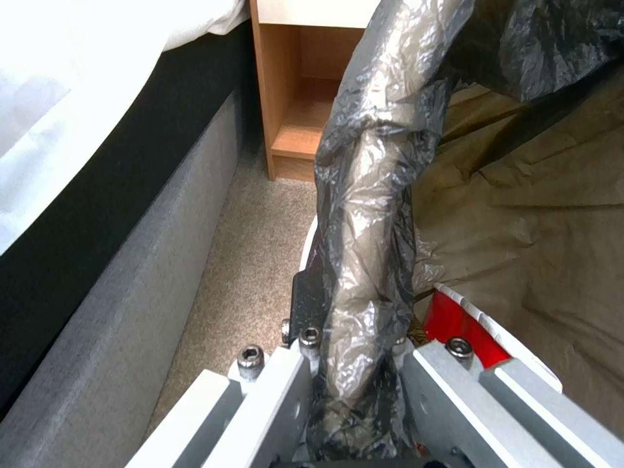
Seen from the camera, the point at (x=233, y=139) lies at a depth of 67.9 cm.
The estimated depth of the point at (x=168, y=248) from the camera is 46.0 cm.
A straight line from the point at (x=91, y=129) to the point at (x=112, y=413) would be 27.2 cm long.
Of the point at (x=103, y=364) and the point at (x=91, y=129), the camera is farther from the point at (x=103, y=364).
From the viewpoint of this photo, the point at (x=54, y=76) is 18.3 cm away.
